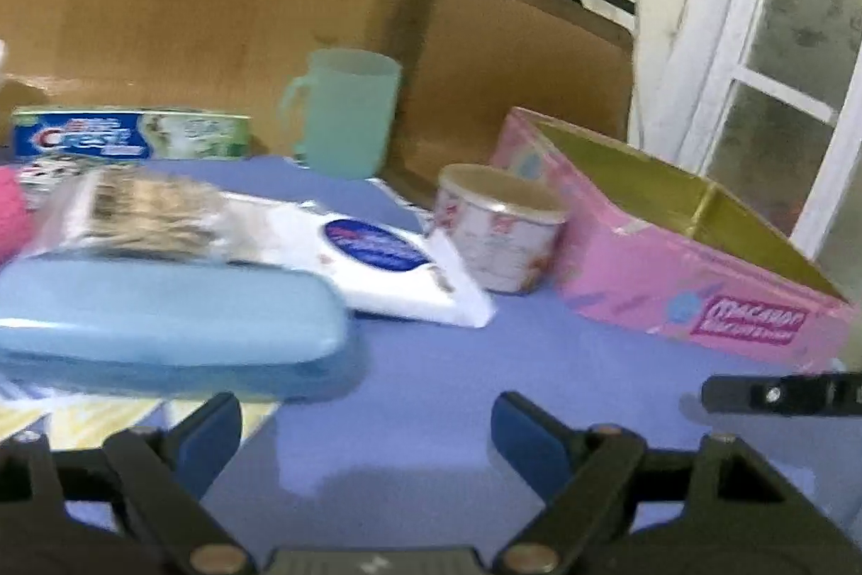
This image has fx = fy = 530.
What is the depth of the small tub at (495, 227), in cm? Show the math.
Physical size: about 7.6 cm
Edges: (433, 208), (553, 251)
Apparent size = sqrt((553 - 433)^2 + (251 - 208)^2) = 127 px
Depth = focal length * physical size / apparent size = 530 * 7.6 / 127 = 31.7 cm
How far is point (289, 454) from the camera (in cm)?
16.8
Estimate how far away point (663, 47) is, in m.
0.632
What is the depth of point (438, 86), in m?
0.506
